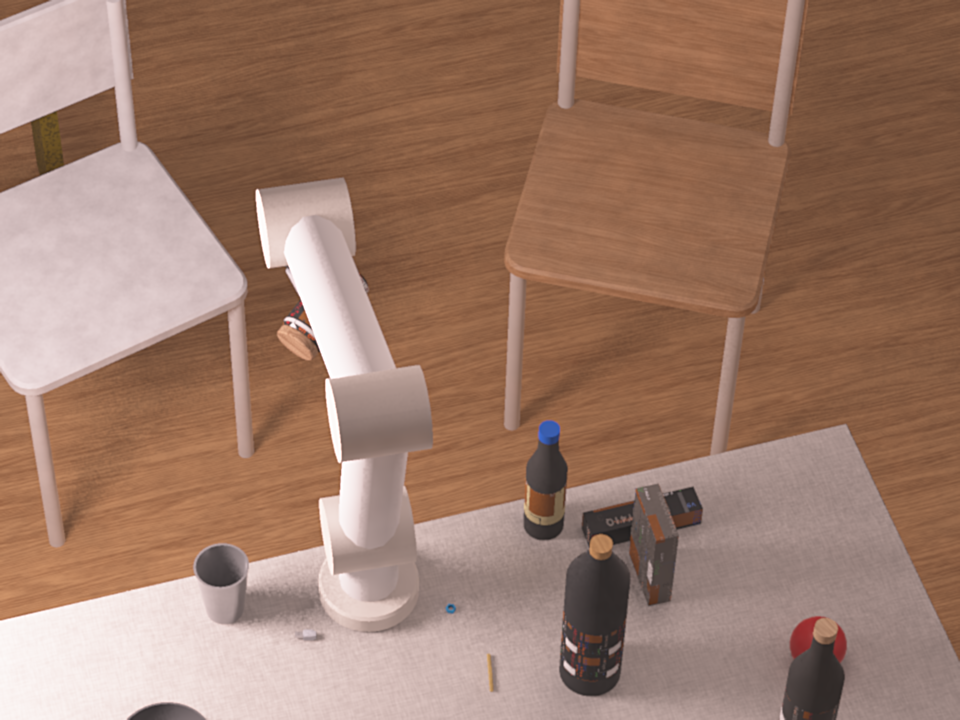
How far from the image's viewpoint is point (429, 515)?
5.215 meters

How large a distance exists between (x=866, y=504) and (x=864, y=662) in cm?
27.9

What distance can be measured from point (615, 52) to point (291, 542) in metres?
1.031

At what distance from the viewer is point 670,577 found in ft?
13.726

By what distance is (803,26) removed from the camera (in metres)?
4.946

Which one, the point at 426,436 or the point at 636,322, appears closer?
the point at 426,436

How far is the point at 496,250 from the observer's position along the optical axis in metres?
5.609

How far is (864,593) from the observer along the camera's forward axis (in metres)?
4.250

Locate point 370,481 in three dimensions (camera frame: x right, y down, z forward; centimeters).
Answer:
(-14.4, 15.9, 384.5)

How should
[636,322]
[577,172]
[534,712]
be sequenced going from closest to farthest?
[534,712]
[577,172]
[636,322]

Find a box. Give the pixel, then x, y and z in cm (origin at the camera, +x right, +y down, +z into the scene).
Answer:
(653,544), at (24.4, 25.9, 411.8)

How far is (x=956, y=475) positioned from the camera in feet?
17.368

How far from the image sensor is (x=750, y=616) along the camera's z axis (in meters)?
4.221

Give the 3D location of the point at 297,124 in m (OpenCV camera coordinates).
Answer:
(-0.362, -0.467, 5.806)

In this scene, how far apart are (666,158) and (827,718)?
1.454 metres

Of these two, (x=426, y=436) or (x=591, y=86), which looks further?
(x=591, y=86)

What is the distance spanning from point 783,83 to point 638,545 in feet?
3.777

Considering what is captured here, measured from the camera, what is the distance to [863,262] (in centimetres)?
560.8
